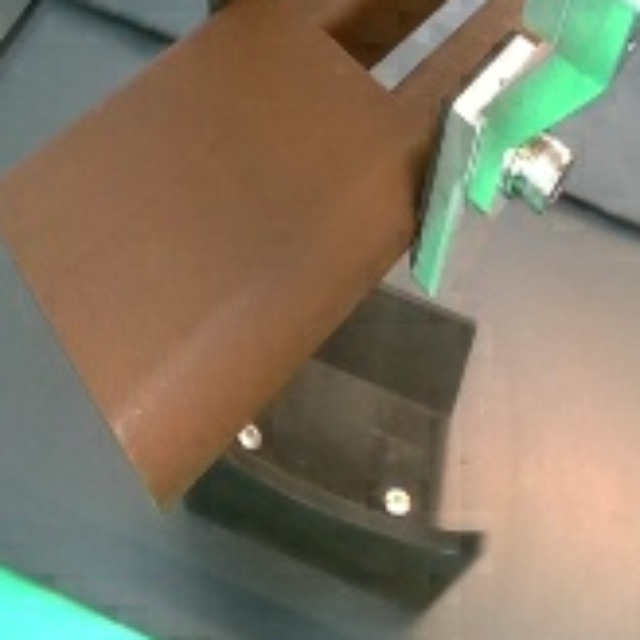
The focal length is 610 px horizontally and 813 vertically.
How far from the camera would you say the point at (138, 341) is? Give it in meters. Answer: 0.112 m
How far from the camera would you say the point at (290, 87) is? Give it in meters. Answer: 0.140 m
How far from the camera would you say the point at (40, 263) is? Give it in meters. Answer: 0.117 m
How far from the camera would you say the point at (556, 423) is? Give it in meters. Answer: 0.345 m
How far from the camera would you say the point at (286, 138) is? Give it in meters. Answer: 0.133 m
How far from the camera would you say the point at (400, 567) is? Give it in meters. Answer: 0.263 m
